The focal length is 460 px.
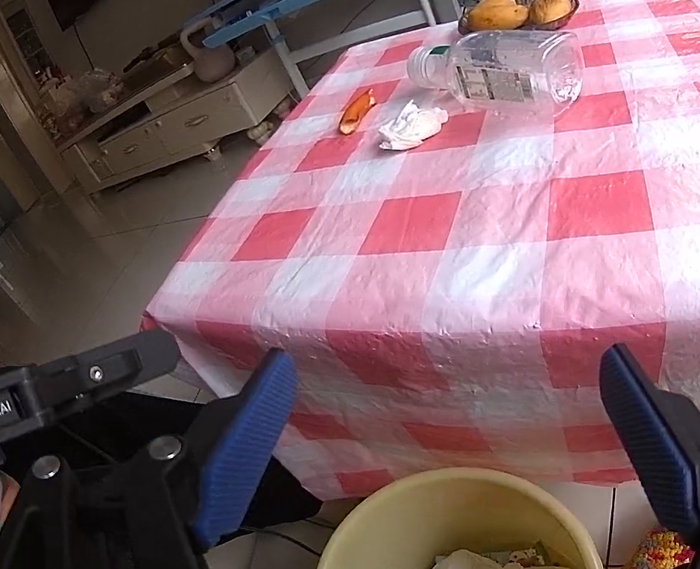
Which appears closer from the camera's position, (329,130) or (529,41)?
(529,41)

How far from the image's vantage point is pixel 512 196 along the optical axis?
0.816 feet

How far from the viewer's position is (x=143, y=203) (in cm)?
197.2

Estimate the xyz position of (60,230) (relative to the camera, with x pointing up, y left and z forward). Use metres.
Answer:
(0.283, 1.915, 2.548)

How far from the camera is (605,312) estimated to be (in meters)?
0.170

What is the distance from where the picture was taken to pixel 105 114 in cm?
192.9

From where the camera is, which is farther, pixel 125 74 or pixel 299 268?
pixel 125 74

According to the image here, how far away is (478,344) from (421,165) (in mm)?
160

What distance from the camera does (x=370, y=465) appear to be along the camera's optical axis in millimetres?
407

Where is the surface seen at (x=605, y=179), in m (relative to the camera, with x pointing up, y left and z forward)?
(0.057, -0.141, 0.222)

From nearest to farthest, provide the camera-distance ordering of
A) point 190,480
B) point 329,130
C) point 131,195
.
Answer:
point 190,480 → point 329,130 → point 131,195

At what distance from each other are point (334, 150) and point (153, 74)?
69.30 inches

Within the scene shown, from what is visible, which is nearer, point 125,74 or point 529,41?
point 529,41

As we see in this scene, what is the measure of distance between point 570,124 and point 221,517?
0.994 ft

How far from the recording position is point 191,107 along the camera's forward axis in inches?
65.22

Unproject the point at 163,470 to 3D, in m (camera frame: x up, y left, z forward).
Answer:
(-0.034, 0.035, 0.075)

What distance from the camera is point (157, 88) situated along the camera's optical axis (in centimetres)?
168.4

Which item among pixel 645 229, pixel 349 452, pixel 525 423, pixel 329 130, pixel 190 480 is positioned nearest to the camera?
pixel 190 480

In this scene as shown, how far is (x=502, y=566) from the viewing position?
0.397 metres

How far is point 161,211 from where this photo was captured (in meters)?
1.777

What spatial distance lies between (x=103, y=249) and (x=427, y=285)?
6.588ft

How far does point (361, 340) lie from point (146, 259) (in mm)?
1496

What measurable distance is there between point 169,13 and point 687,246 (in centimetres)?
227.8
